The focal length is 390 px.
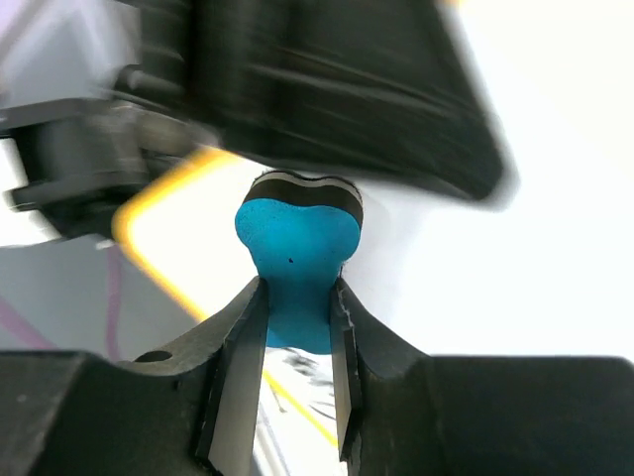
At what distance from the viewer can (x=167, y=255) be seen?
0.565ft

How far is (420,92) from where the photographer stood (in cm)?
9.9

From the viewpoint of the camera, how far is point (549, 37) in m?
0.24

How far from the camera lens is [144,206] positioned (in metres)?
0.17

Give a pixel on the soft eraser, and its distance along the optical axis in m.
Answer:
(297, 233), 0.119 m

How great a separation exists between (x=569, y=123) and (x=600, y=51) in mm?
43

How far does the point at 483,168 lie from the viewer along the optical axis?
0.361 feet

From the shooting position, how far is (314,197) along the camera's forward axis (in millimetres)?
116

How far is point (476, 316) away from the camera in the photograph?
0.860 feet

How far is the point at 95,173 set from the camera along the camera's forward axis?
22.3 centimetres

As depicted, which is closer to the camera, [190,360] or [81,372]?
[81,372]

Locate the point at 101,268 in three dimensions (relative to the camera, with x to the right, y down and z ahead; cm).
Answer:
(-22.8, 2.6, 40.7)

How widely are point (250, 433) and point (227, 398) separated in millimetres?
33

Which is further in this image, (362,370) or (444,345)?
(444,345)

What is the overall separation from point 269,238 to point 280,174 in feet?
0.07

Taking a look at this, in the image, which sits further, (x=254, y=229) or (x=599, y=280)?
(x=599, y=280)

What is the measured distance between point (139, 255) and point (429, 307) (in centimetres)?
19.3

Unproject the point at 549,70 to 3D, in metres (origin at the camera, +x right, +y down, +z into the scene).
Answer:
(0.145, -0.108, 0.239)
